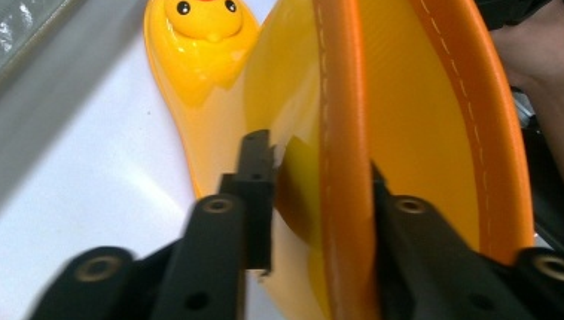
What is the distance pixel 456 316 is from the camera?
48mm

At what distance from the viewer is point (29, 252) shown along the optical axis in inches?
7.72

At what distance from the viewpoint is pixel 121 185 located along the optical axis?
0.714 feet

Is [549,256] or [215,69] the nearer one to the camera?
[549,256]

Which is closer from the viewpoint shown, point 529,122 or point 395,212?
point 395,212

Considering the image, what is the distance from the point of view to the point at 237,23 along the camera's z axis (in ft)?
0.67

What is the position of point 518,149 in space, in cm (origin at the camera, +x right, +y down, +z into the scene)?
(9.8, -0.4, 13.4)

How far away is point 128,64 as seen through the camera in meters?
0.23

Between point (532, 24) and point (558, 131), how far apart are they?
131 mm

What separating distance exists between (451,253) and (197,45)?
18.2cm

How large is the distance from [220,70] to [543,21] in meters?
0.24

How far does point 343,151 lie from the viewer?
73mm

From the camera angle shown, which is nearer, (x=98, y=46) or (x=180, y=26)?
(x=180, y=26)

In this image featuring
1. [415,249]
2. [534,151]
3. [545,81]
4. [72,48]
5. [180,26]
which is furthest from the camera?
[534,151]

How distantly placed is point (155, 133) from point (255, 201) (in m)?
0.17

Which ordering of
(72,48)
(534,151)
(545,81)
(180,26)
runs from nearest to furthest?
(180,26), (72,48), (545,81), (534,151)

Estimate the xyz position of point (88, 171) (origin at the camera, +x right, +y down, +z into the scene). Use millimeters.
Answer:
(-128, 8, 211)

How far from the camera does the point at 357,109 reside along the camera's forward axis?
0.07 meters

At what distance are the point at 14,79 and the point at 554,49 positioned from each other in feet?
1.26

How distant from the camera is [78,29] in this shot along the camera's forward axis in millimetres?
216

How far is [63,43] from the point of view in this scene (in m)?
0.21

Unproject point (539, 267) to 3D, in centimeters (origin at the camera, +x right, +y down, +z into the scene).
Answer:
(4.8, 2.0, 6.1)

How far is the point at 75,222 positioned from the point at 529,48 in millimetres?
348
